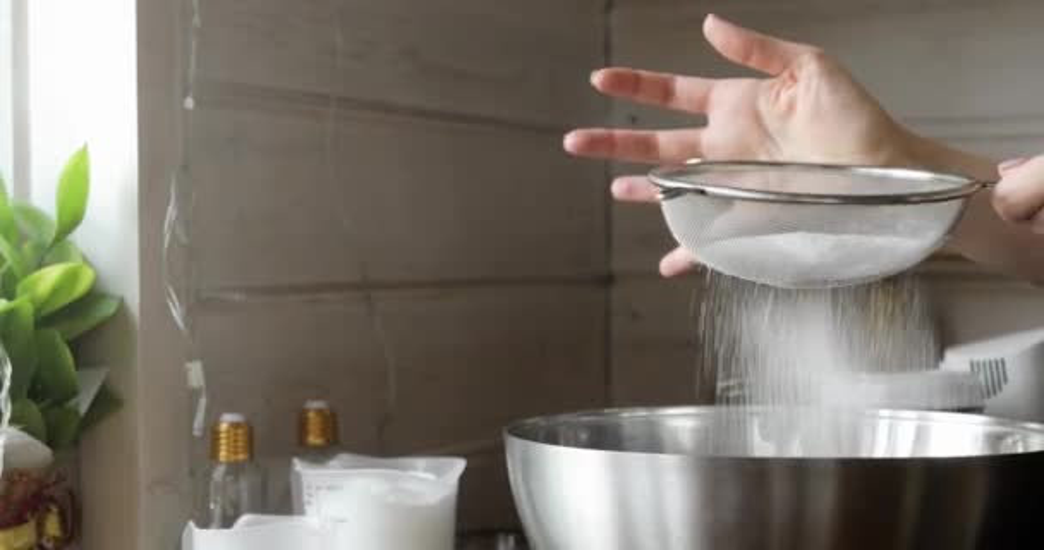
Operator: What is the maximum extent of the sieve rim at (945, 195) (meters)? Just the number.
Robot: 0.19
Operator: Does the small bottle at (234, 473) measure wider than 0.01 m across? (yes/no)
Robot: yes
Operator: How far off is the sieve at (811, 217) from whoever took this picture (meters)? Just the number.
Robot: 1.25
